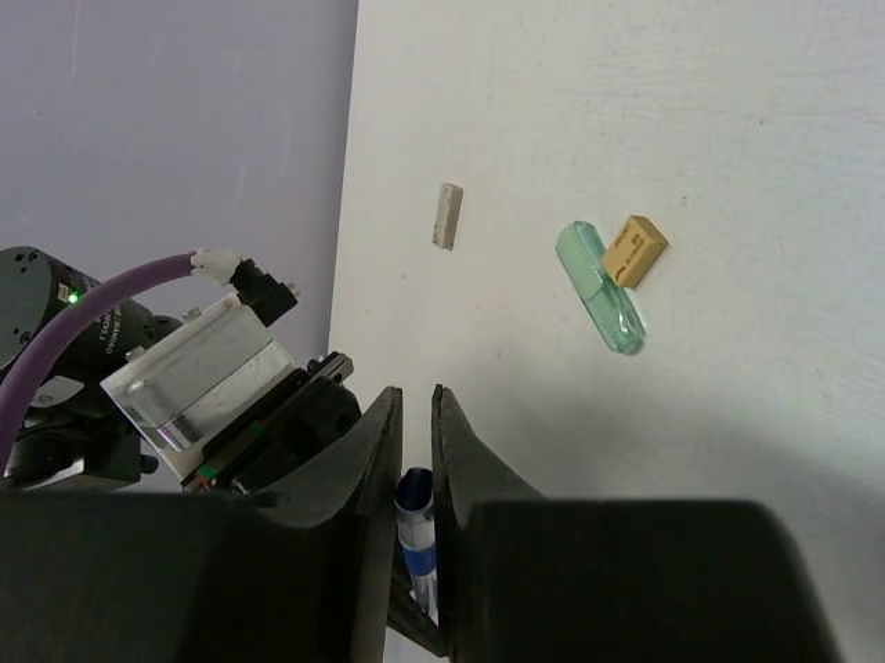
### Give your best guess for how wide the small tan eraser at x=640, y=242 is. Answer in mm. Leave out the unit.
23

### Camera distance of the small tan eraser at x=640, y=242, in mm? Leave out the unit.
274

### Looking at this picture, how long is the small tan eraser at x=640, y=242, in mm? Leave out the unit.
34

